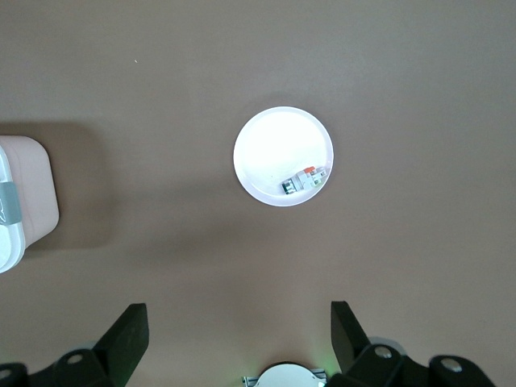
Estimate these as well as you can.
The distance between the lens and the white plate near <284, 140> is 58.5 cm.
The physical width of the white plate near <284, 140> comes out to 18.3 cm.
